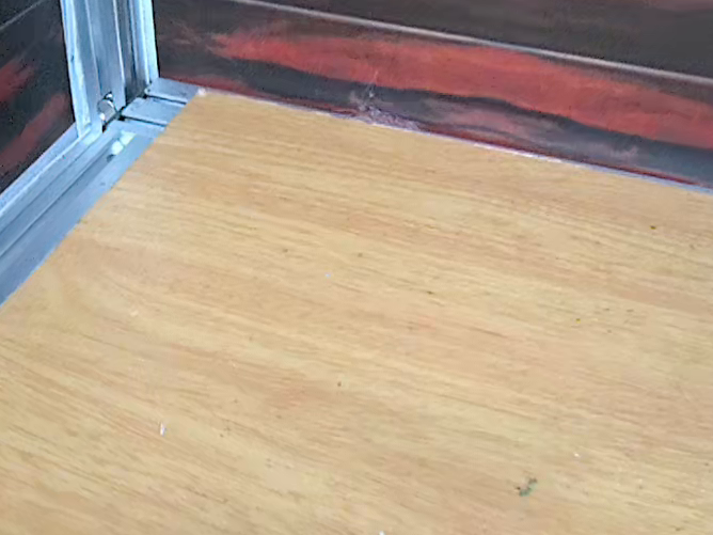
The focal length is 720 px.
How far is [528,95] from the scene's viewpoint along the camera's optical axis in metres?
0.425

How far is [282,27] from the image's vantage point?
17.15 inches

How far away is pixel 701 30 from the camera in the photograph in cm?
39.2

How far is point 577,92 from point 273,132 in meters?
0.164

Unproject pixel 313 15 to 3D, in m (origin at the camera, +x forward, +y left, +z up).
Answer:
(0.428, 0.028, 0.130)

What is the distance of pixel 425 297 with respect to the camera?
1.031 ft

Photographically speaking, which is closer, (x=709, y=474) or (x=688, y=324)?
(x=709, y=474)

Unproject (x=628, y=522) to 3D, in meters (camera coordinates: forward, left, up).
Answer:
(0.236, -0.085, -0.078)

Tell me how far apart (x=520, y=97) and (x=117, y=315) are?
0.254 m

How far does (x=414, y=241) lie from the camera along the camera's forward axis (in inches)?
13.63

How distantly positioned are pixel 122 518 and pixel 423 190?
0.749 feet

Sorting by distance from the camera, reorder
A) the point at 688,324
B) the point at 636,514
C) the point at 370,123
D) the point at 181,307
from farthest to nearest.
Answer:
1. the point at 370,123
2. the point at 688,324
3. the point at 181,307
4. the point at 636,514

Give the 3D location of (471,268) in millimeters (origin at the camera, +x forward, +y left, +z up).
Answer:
(334, -49, -3)

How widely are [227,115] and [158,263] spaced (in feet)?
0.460

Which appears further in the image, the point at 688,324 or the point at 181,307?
the point at 688,324

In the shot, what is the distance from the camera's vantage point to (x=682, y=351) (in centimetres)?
30.5

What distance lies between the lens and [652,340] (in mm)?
308

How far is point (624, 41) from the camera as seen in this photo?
1.316 feet

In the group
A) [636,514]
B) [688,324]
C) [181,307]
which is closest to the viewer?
[636,514]

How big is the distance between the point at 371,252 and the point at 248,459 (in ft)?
0.418

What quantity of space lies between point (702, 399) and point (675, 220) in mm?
121

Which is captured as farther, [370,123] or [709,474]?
[370,123]

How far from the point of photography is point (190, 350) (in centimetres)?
27.5
